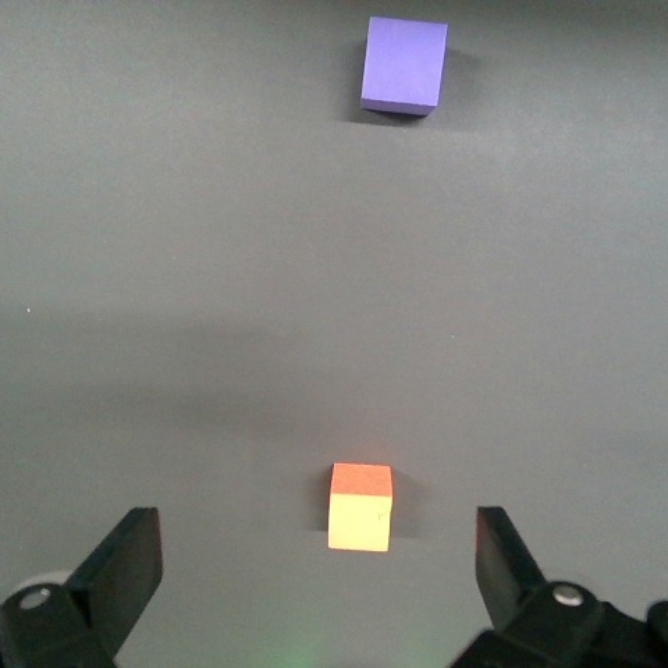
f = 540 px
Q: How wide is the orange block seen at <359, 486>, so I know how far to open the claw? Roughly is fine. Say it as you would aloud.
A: six centimetres
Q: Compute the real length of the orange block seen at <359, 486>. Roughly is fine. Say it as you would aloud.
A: eight centimetres
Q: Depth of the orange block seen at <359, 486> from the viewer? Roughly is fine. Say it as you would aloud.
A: fifty-three centimetres
